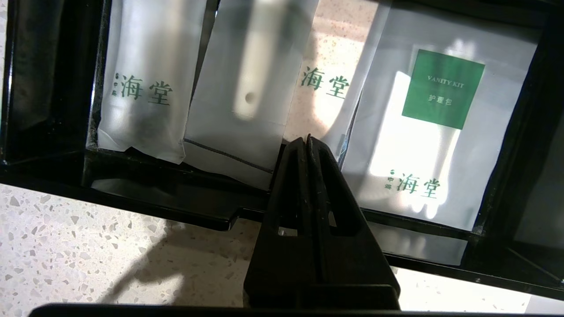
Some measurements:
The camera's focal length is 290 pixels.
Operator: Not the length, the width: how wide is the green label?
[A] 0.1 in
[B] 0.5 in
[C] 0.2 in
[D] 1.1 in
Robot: [D]
